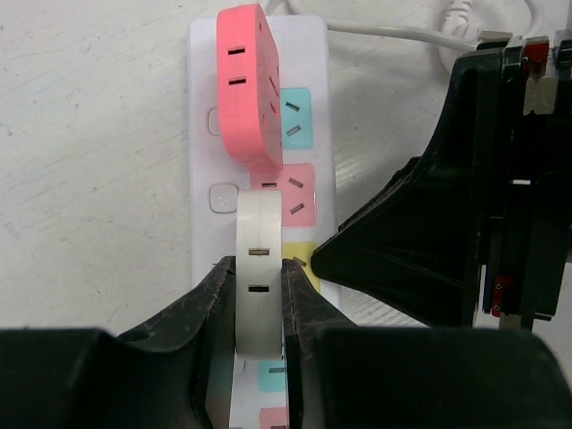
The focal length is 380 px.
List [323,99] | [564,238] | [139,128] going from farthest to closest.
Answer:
1. [139,128]
2. [323,99]
3. [564,238]

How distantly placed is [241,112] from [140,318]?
142 millimetres

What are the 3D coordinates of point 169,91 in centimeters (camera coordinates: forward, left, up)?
(23.6, 7.3, 7.7)

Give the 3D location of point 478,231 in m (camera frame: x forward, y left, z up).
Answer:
(0.126, -0.064, -0.006)

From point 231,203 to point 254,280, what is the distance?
0.106 meters

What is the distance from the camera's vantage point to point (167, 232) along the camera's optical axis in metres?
0.227

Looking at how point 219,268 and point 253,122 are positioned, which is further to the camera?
point 253,122

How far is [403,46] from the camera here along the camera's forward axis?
9.75 inches

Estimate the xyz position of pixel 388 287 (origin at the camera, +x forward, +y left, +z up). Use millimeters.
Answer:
(173, -47, -33)

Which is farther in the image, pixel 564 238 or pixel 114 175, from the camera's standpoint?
pixel 114 175

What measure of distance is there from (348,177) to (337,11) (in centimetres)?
10.9

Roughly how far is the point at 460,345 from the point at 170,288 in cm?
21.1

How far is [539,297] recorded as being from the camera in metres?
0.125

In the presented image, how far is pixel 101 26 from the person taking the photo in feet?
0.780

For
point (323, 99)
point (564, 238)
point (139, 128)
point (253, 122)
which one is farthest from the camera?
point (139, 128)

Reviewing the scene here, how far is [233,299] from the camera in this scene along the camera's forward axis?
3.91 inches

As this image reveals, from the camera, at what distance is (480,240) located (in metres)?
0.128

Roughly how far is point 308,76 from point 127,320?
17.6 cm

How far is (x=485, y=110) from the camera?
110 millimetres

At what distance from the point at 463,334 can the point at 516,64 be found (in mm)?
98

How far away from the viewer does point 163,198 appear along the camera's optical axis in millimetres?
229

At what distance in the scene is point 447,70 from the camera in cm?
24.8

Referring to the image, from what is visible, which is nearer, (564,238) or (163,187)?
(564,238)
